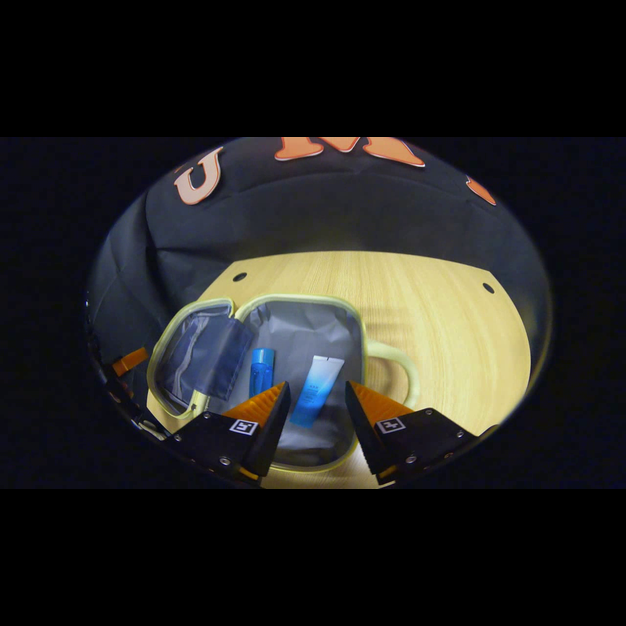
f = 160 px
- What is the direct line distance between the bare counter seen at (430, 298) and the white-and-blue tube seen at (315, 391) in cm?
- Approximately 32.7 cm
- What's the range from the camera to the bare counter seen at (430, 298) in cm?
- Approximately 28.8 cm
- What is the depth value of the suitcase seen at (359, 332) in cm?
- Approximately 19.8 cm
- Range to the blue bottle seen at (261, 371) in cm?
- Approximately 21.5 cm
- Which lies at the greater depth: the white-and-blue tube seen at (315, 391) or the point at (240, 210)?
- The point at (240, 210)
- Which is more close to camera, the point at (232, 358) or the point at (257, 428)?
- The point at (257, 428)
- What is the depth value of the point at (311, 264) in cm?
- Approximately 42.7 cm
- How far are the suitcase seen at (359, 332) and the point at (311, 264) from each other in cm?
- Approximately 30.8 cm
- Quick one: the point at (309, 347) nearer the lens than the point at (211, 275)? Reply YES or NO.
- YES
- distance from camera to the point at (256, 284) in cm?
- Approximately 40.8 cm
